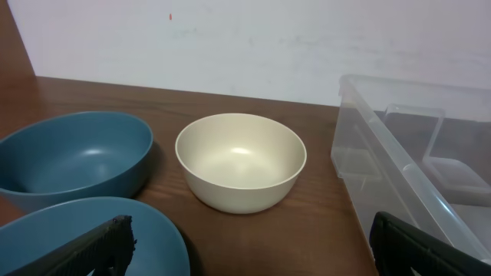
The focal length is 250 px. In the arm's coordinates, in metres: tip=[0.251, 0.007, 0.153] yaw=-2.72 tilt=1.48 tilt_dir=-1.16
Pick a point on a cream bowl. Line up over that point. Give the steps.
Cream bowl: at (241, 152)
Where the gripper would land: below the picture
Error right in the picture ≈ 0.007 m
Error up in the picture ≈ 0.257 m
Picture right, in the arm's axes = (cos(yaw), sin(yaw)) = (cos(-2.72), sin(-2.72)) = (-0.912, -0.409)
Picture up, in the arm's axes = (-sin(yaw), cos(yaw)) = (0.409, -0.912)
Move = error right · picture right + error up · picture up = 0.007 · (-0.912, -0.409) + 0.257 · (0.409, -0.912) = (0.099, -0.237) m
Target = tip + move = (0.251, 0.007) + (0.099, -0.237) = (0.350, -0.230) m
Distance to move = √(0.099² + (-0.237)²) = 0.257 m
Lined up before moving (within 0.02 m)? 0.257 ≥ 0.02, so no
